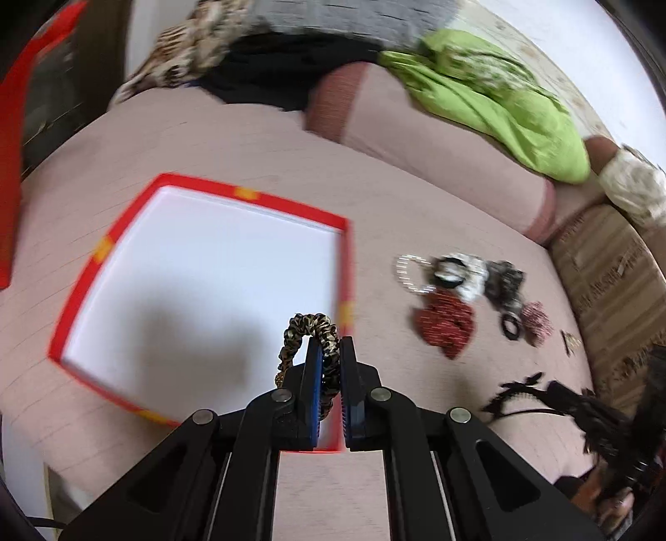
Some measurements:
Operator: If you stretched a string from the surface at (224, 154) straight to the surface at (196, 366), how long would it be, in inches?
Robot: About 13.6 inches
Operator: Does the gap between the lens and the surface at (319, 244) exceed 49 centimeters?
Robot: No
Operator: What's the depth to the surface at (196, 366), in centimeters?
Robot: About 18.3 centimeters
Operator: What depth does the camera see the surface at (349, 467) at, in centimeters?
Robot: About 17.6 centimeters
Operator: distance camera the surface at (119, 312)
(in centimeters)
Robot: About 17.6 centimeters
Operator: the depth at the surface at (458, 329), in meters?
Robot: About 0.279 meters
